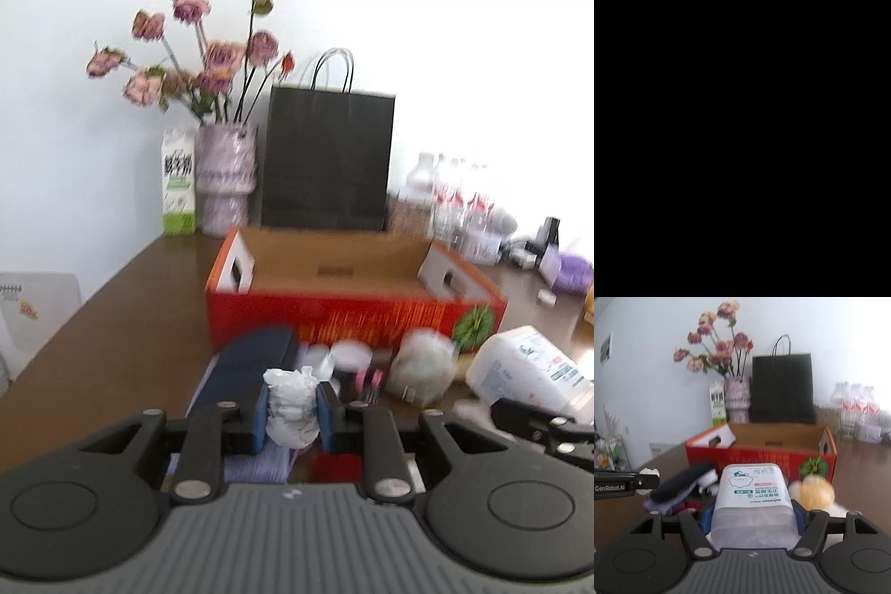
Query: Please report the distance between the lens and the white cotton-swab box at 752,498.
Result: About 4.4 in.
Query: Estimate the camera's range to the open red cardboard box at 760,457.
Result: About 12.8 in.
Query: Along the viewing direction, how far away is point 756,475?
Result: About 5.3 in.
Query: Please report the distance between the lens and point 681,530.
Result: About 2.8 in.
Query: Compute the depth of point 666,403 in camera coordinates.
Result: About 43.4 in.
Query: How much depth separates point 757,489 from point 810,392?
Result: About 19.0 in.
